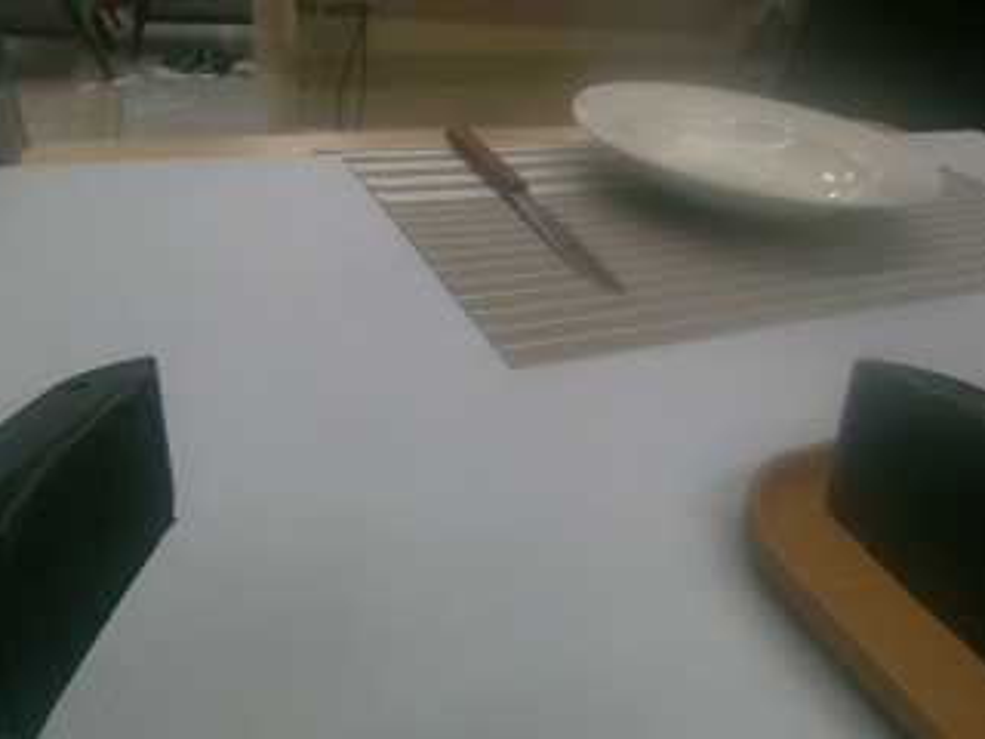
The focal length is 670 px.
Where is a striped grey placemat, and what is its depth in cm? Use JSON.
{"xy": [718, 275], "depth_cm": 32.7}
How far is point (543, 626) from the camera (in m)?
0.164
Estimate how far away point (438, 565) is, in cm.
17.5
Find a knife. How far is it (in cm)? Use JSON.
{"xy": [497, 173], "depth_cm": 38.9}
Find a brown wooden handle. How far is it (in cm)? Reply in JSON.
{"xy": [466, 146], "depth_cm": 42.4}
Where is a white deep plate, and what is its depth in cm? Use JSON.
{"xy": [746, 152], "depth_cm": 45.9}
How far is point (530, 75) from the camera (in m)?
1.681
